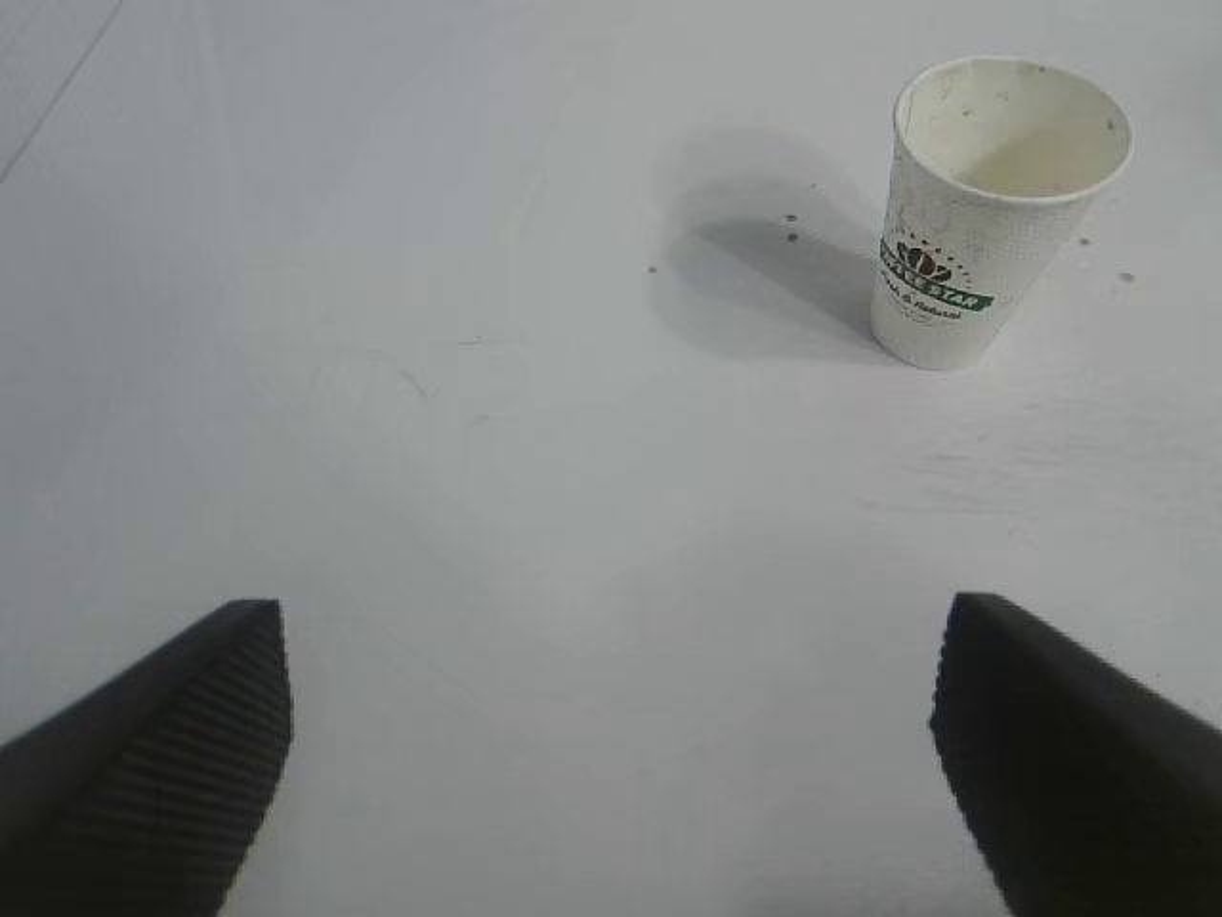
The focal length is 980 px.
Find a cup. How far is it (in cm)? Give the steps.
Position in the image: (1007, 142)
Edges: (896, 146), (1048, 261)
Span in pixels = sqrt((1048 - 896)**2 + (261 - 146)**2) = 191 px
Actual span ~ 7.4 cm
Depth = focal length * actual span / span in pixels = 980 * 7.4 / 191 = 38.0 cm
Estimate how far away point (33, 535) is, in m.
0.399
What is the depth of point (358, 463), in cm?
41.9
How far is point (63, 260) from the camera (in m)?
0.483
